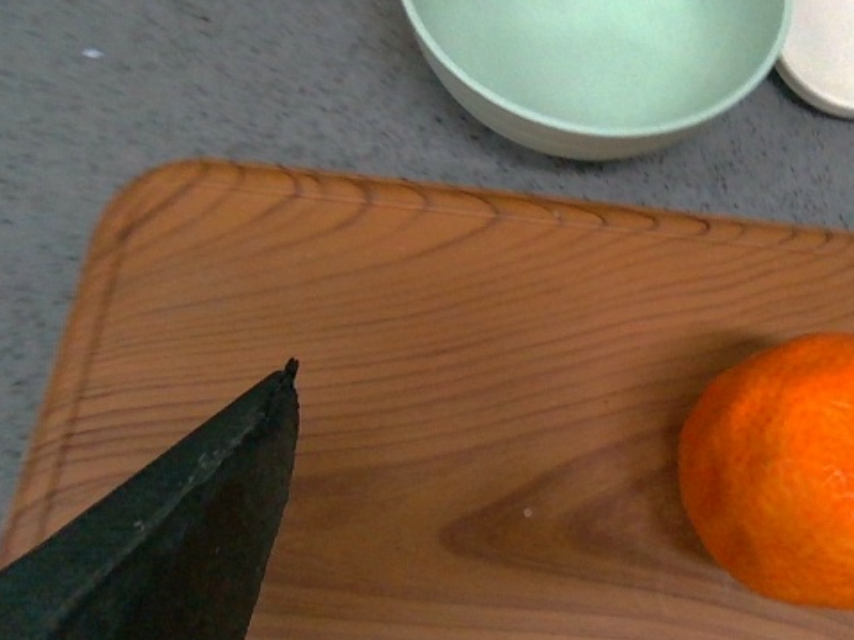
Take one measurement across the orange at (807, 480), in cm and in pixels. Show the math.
Actual size ~ 6.8 cm
Opposite edges: (796, 603), (822, 334)
Size in the image = sqrt((822 - 796)**2 + (603 - 334)**2) = 270 px
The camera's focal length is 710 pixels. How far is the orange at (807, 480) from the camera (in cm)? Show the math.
Distance = focal length * actual size / size in the image = 710 * 6.8 / 270 = 17.9 cm
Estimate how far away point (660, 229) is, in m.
0.258
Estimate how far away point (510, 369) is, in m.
0.235
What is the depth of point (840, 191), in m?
0.289
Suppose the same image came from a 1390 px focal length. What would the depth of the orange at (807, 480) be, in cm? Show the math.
Distance = focal length * actual size / size in the image = 1390 * 6.8 / 270 = 35.0 cm
